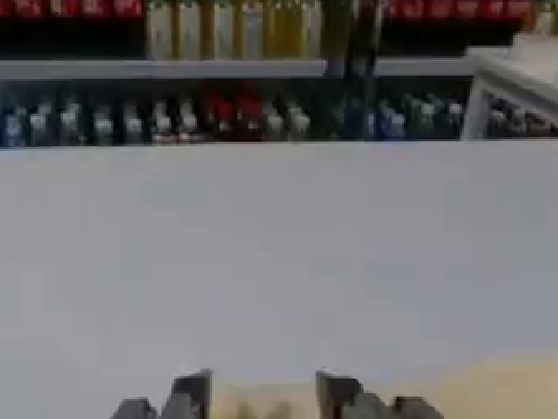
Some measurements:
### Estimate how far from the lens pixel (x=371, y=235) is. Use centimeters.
Pixel (x=371, y=235) sits about 47.0 centimeters away.

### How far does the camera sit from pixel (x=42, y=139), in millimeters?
I'd say 1288 millimeters.

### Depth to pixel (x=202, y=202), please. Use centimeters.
The depth is 49.9 centimeters.

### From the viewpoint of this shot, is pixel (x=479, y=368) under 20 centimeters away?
no

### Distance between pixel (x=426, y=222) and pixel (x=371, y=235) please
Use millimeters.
Around 61 millimeters.

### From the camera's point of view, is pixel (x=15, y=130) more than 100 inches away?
no

